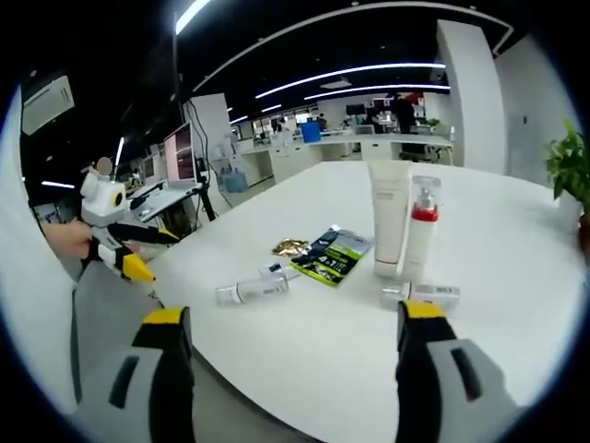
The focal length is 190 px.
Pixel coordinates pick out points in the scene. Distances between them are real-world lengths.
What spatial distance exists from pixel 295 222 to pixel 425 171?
707 mm

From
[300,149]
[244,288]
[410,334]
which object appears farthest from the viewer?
[300,149]

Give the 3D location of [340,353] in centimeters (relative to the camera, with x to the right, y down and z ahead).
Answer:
(5.7, 16.1, 18.9)

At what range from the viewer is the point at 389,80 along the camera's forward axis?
3.931 m

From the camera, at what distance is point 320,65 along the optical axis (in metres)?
3.500

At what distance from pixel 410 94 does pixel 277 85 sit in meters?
3.837

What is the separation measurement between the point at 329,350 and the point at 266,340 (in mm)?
86

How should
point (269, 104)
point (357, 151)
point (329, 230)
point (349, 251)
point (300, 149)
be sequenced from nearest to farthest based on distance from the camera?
1. point (349, 251)
2. point (329, 230)
3. point (300, 149)
4. point (357, 151)
5. point (269, 104)

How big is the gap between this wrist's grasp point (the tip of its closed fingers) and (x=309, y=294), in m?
0.175

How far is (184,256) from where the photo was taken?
470 mm

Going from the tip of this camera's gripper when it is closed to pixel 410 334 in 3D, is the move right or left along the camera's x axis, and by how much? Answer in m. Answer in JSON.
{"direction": "right", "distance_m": 0.041}

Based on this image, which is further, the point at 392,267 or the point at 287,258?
the point at 287,258

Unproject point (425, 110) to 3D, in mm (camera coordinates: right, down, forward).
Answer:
(3777, -3147, 3888)

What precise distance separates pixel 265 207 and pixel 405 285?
1.772 ft

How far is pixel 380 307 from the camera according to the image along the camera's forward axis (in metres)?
0.235

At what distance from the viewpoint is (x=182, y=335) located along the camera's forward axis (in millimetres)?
69

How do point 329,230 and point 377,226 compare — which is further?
point 329,230

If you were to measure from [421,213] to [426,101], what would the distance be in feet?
20.113

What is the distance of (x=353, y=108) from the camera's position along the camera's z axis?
14.418ft

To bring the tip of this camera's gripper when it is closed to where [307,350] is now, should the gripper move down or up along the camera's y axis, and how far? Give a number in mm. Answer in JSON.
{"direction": "down", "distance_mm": 108}

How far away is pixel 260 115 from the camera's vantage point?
5.284 m

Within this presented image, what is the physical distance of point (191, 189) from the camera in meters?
0.607

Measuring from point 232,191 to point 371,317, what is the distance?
3751 millimetres

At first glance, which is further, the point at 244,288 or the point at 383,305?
the point at 244,288

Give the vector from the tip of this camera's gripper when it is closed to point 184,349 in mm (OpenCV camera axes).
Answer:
(-62, 4, -63)

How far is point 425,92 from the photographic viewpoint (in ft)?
11.960

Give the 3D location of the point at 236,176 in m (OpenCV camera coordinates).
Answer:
(-1.087, -0.835, 3.527)
